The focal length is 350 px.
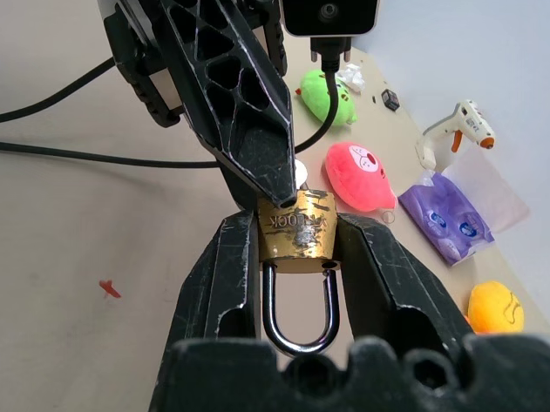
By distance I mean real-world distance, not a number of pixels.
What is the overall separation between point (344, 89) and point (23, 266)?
17.58 inches

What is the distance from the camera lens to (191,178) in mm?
309

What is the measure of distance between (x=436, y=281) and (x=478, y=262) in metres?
0.540

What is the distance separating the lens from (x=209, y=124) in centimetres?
9.3

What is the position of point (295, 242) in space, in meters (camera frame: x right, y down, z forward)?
(0.006, 0.010, 0.094)

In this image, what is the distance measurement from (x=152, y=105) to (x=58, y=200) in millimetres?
142

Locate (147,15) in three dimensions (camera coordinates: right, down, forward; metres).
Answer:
(-0.039, -0.059, 0.104)

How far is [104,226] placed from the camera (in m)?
0.241

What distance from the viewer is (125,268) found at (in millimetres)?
233

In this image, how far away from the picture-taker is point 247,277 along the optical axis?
0.227ft

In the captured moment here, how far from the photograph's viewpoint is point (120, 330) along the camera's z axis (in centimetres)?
21.0

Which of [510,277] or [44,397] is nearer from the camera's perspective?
[44,397]

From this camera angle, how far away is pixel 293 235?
0.095 meters

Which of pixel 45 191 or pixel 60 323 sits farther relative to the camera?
pixel 45 191

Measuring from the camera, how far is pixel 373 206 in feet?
1.347

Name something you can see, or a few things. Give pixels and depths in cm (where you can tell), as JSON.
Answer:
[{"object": "brass padlock", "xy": [297, 231], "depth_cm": 9.5}, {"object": "silver shackle", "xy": [299, 312]}, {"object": "key", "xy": [299, 174]}]

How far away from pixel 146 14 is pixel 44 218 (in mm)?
176

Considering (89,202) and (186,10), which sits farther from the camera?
(89,202)
